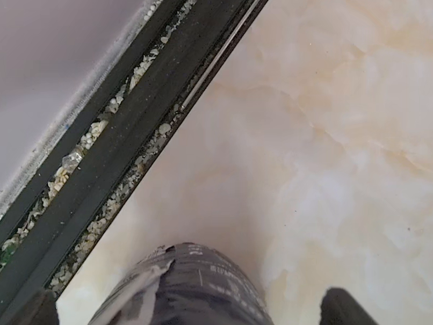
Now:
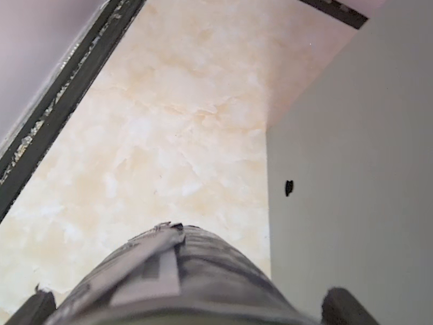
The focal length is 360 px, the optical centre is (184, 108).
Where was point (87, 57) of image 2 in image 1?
[195, 2]
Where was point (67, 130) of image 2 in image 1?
[157, 180]
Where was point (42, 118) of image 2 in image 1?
[103, 119]
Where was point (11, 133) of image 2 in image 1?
[44, 142]
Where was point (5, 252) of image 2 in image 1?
out of view
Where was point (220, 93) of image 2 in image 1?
out of view
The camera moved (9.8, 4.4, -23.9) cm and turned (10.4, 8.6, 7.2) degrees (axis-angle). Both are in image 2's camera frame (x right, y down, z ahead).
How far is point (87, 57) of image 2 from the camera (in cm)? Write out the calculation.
Same point in image 1: (195, 2)
Lens distortion: small, but non-square pixels can throw off triangulation
Estimated depth ≈ 49.1 cm
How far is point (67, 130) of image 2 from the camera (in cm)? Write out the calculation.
Same point in image 1: (157, 180)
Lens distortion: small, but non-square pixels can throw off triangulation
Estimated depth ≈ 40.2 cm
